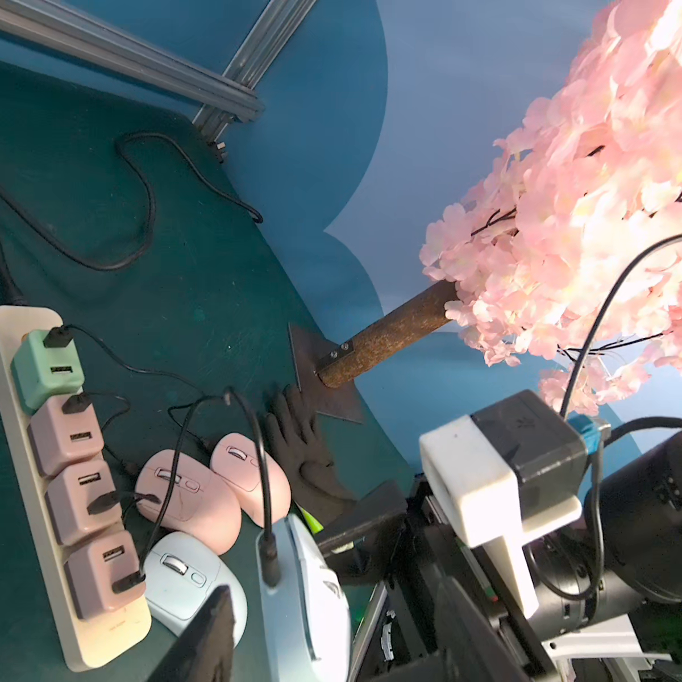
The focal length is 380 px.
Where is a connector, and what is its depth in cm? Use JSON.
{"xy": [45, 365], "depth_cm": 23.9}
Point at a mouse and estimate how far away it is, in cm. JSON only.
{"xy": [185, 569], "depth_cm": 29.7}
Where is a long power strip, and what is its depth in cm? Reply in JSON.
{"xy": [94, 640], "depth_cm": 24.1}
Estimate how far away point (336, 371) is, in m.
0.571
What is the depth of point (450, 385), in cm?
65.0
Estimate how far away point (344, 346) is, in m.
0.556
